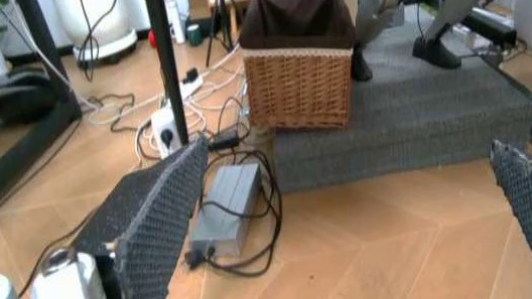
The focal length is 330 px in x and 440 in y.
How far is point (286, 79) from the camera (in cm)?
91.1
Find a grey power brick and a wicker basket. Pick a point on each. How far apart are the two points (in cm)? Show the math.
Grey power brick: pixel (221, 231), depth ≈ 84.1 cm
Wicker basket: pixel (299, 85), depth ≈ 92.1 cm
Difference in the image plane ≈ 35.6 cm
Depth difference = 92.1 − 84.1 = 8.0 cm
Distance = √(difference in the image plane² + depth difference²) = √(35.6² + 8.0²) = 36.5 cm
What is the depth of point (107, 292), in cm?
6.9
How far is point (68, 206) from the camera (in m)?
1.08
